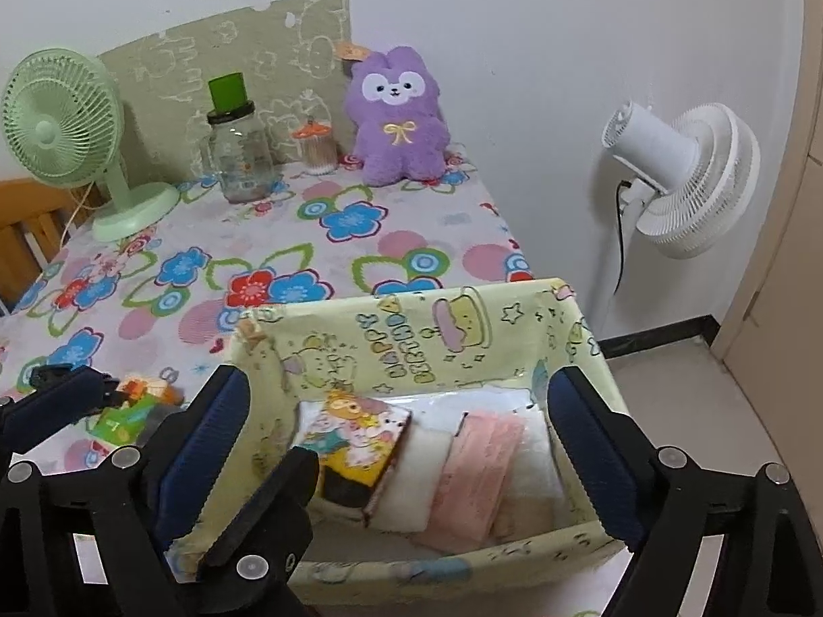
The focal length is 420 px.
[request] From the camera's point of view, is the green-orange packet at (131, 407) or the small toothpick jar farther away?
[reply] The small toothpick jar
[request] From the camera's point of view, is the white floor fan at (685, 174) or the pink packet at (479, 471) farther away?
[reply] The white floor fan
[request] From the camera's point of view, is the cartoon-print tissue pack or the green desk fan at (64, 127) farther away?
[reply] The green desk fan
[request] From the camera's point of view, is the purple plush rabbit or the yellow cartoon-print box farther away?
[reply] The purple plush rabbit
